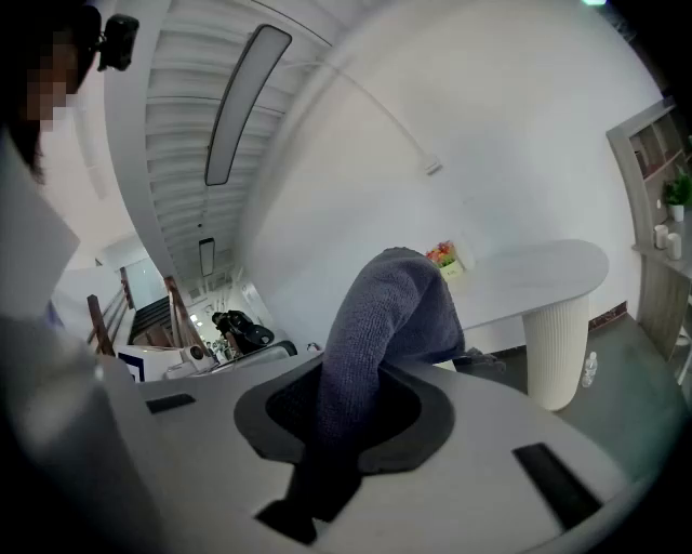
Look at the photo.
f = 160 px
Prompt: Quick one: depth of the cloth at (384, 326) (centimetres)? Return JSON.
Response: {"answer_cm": 8.2}

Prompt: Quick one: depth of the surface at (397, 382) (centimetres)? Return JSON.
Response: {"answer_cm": 6.3}

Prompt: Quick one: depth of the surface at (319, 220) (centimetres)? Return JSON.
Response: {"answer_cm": 131.1}

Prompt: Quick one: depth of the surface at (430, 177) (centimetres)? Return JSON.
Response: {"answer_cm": 74.2}

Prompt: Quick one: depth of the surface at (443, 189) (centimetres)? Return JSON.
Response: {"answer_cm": 72.7}

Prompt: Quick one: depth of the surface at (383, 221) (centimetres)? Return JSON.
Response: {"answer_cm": 99.8}

